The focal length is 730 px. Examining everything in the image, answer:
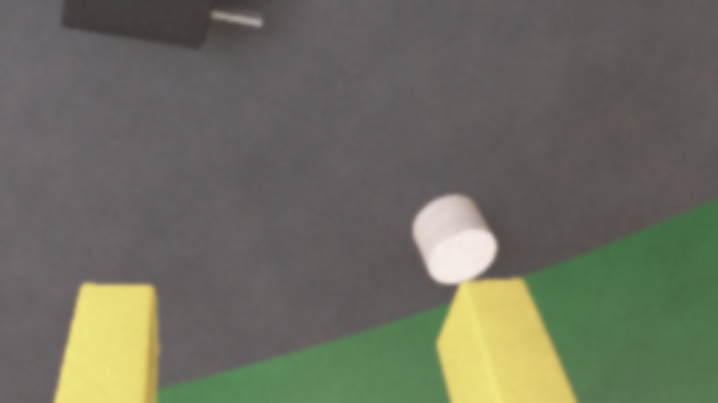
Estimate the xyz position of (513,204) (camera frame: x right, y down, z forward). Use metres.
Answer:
(0.064, 0.002, 0.298)

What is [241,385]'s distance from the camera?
1.100 feet

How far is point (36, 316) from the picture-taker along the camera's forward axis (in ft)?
0.89

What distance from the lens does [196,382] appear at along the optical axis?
1.071ft

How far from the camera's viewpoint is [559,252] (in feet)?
1.07

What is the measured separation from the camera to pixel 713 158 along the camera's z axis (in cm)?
31.8

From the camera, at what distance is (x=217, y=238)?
0.27 meters

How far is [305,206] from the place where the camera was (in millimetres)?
269

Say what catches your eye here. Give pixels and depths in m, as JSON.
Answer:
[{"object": "cylinder", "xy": [455, 238], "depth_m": 0.270}]

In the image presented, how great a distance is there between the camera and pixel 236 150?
0.803ft
